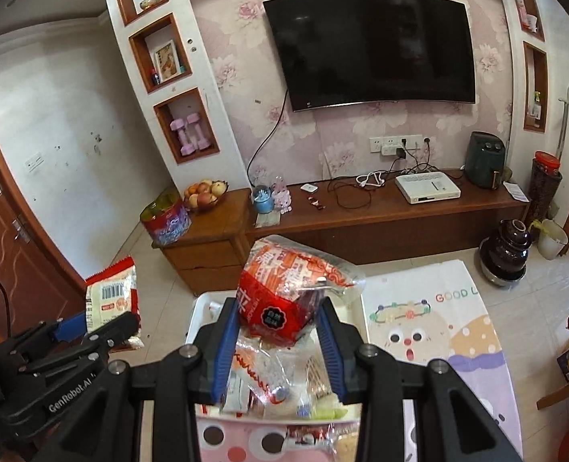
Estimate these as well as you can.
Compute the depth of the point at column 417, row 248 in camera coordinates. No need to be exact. About 1248 mm
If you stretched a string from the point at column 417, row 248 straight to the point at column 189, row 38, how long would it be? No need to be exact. About 1640 mm
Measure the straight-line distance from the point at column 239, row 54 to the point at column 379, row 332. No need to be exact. About 1306 mm
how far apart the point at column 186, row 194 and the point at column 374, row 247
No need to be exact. About 1054 mm
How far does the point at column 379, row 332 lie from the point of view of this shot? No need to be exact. About 413 mm
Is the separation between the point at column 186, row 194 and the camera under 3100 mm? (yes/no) Yes
